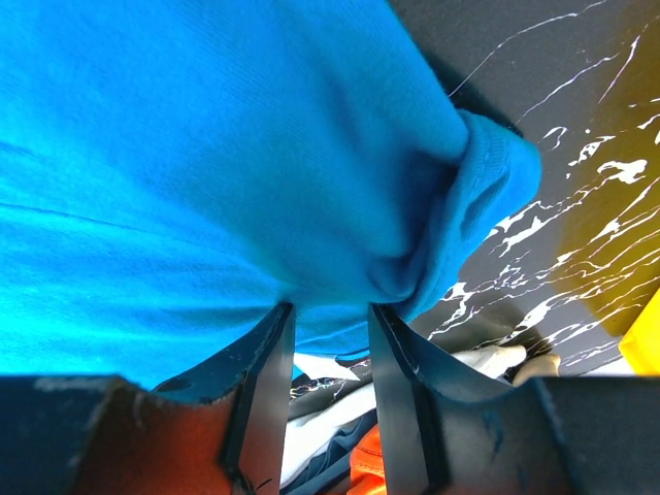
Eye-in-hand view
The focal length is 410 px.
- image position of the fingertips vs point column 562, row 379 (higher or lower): higher
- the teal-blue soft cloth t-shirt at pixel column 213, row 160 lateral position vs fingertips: left by 2.7 cm
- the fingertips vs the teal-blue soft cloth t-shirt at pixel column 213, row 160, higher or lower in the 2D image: lower
